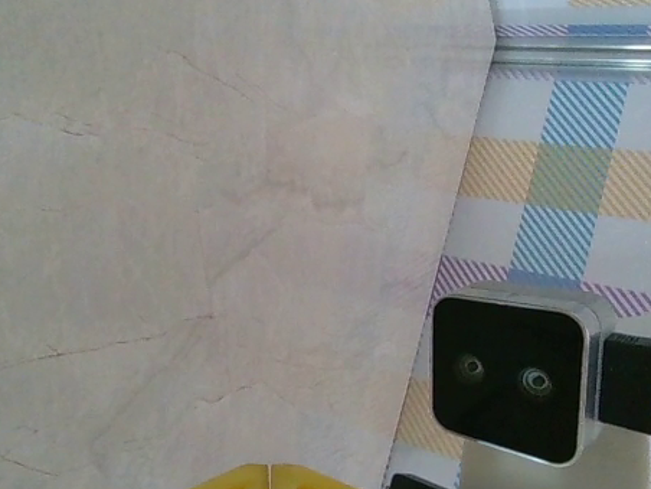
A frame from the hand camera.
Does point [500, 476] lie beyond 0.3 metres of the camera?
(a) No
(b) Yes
a
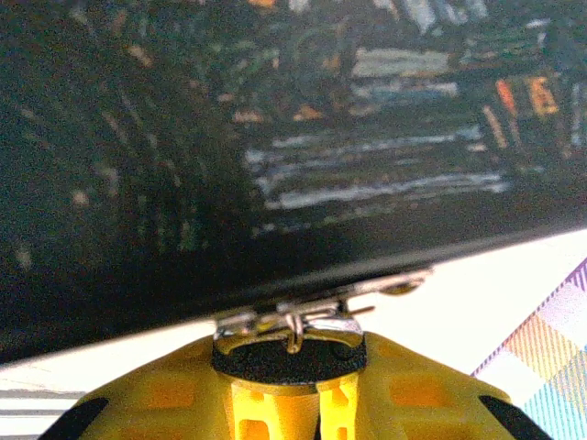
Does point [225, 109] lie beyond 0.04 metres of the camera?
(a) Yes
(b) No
a
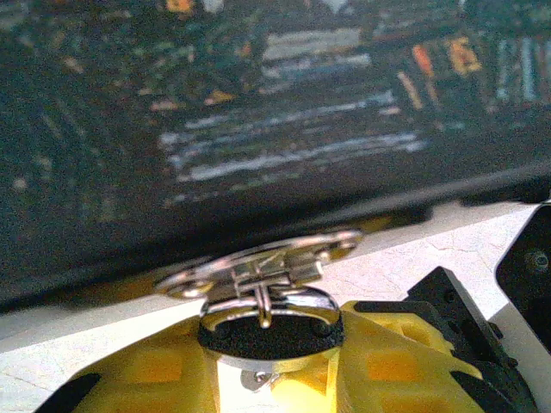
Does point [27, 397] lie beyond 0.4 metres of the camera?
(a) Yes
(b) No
b
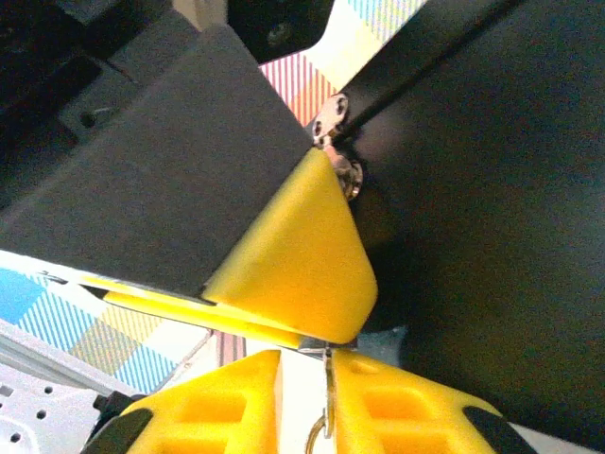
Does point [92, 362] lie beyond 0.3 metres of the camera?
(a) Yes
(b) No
a
